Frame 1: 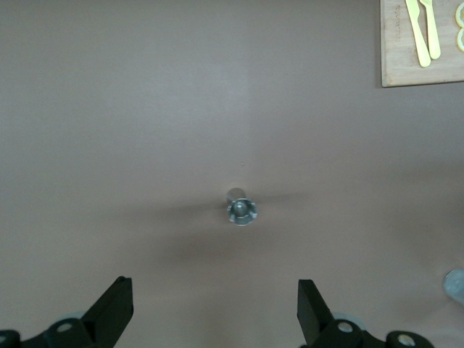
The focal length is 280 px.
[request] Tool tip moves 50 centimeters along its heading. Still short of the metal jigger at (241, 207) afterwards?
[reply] nope
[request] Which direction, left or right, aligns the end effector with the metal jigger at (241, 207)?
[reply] right
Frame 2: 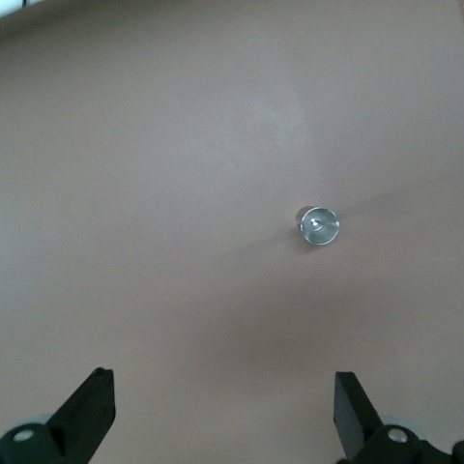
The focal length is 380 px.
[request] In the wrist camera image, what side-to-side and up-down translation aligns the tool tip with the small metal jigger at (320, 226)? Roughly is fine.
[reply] Shift 12 centimeters to the right and 4 centimeters up.
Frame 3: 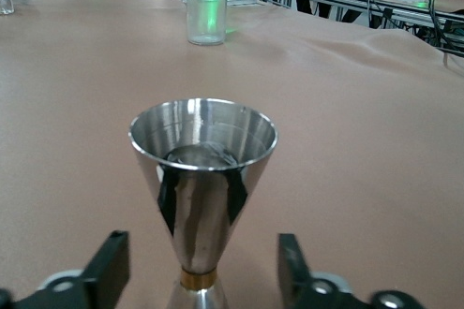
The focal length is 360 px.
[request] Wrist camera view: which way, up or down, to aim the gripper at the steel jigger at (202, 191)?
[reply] Up from the camera's view.
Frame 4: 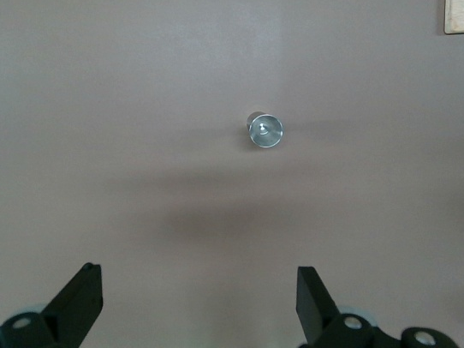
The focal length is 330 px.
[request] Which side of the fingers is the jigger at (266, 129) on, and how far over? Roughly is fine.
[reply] It comes to 8 centimeters to the right.
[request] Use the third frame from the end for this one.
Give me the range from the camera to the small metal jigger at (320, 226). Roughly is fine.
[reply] 58 centimeters.
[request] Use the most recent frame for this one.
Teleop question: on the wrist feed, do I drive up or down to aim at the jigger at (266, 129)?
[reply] Move up in the image.
